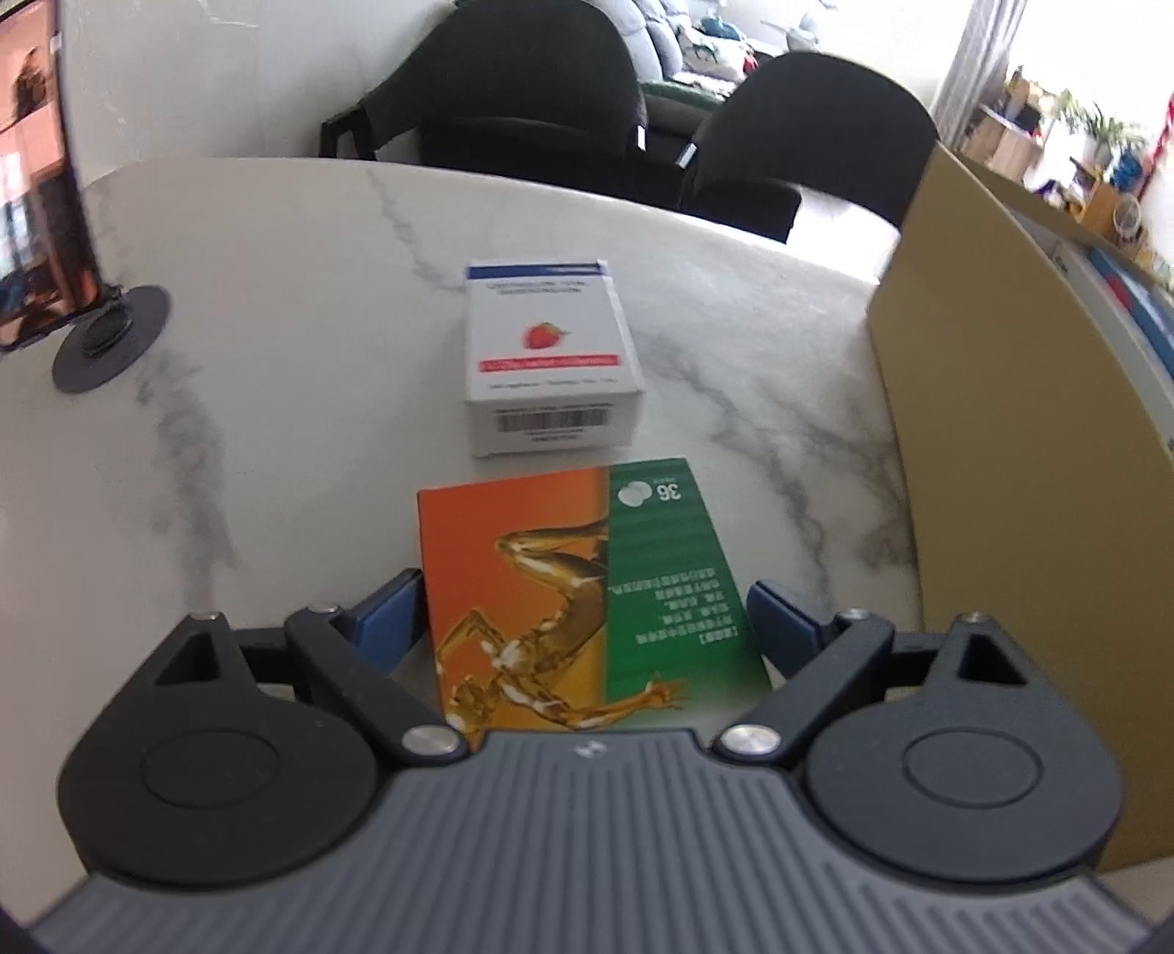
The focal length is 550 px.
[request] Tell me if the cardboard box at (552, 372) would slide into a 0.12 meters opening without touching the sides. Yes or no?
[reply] yes
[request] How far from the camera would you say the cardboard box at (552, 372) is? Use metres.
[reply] 0.192 meters
